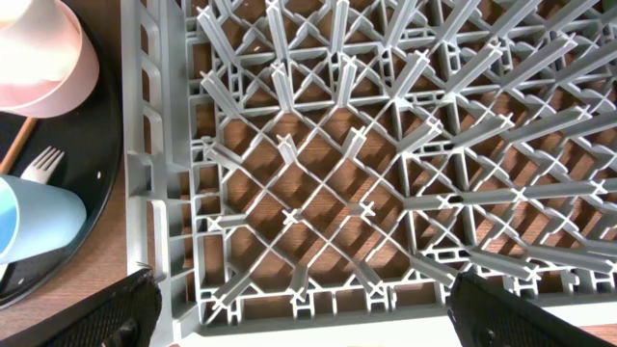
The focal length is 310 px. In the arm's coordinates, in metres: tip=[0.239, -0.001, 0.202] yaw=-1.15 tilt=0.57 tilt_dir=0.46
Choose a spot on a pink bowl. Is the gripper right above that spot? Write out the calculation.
Pink bowl: at (45, 99)
Where the gripper would land: (311, 239)
Error right in the picture ≈ -0.232 m
Error up in the picture ≈ 0.120 m
Picture right, in the arm's axes = (cos(yaw), sin(yaw)) = (cos(-1.15), sin(-1.15)) = (0.408, -0.913)
Picture up, in the arm's axes = (-sin(yaw), cos(yaw)) = (0.913, 0.408)
Move = error right × picture right + error up × picture up = -0.232 × (0.408, -0.913) + 0.120 × (0.913, 0.408) = (0.015, 0.261) m
New position = tip + move = (0.239, -0.001) + (0.015, 0.261) = (0.254, 0.260) m
Distance to move = √(0.015² + 0.261²) = 0.261 m
Lined up (within 0.02 m)? 0.261 ≥ 0.02, so no
